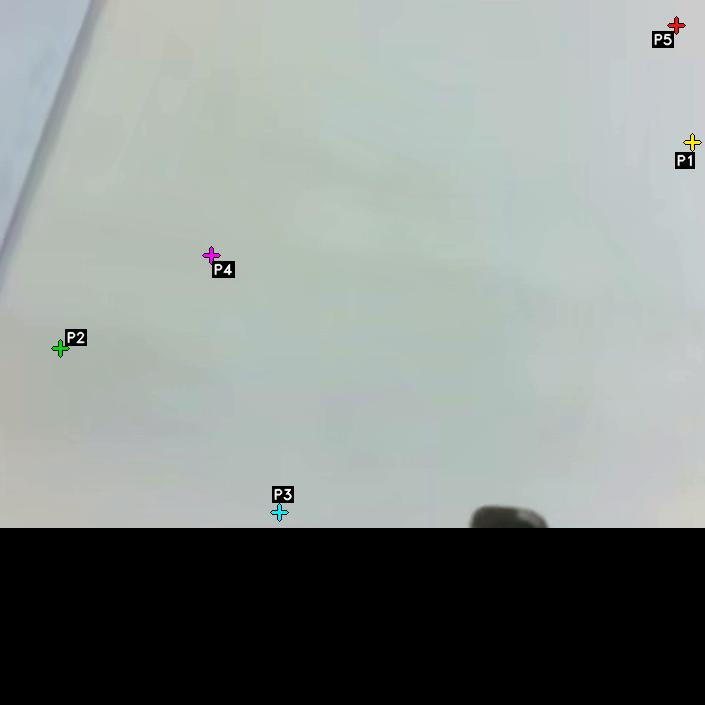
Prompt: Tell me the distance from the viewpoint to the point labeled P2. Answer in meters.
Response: 0.512m

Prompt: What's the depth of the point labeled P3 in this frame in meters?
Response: 0.484m

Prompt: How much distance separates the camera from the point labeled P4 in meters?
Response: 0.550m

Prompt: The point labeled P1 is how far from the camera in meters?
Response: 0.631m

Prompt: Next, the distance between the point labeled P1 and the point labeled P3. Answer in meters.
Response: 0.314m

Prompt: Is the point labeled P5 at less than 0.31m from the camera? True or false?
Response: false

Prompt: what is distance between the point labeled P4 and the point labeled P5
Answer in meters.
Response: 0.320m

